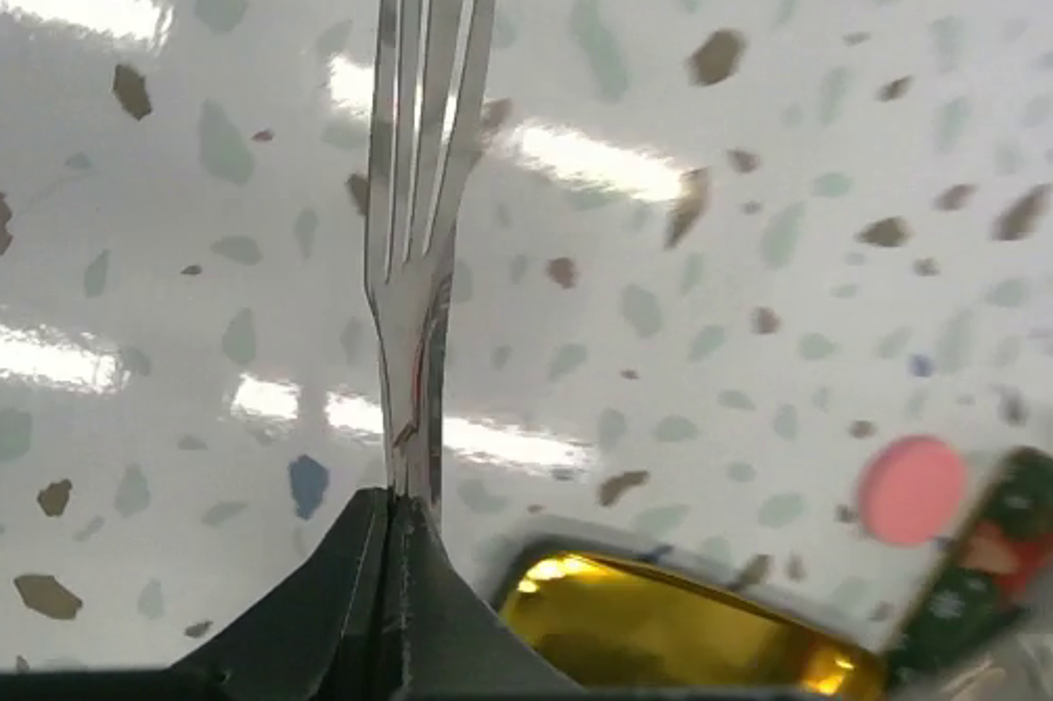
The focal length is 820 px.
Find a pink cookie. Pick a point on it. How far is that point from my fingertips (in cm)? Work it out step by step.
Where the fingertips would meet: pixel (391, 508), depth: about 14.8 cm
Pink cookie: pixel (913, 486), depth: about 31.3 cm
Ahead = object depth - fingertip depth = 31.3 - 14.8 = 16.5 cm
Right of the fingertips: about 19.3 cm
Down from the fingertips: about 2.0 cm
Distance = sqrt(ahead^2 + right^2 + down^2) = sqrt(16.5^2 + 19.3^2 + 2.0^2) = 25.5 cm
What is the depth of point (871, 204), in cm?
27.5
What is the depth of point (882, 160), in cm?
27.1
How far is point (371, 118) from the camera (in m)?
0.226
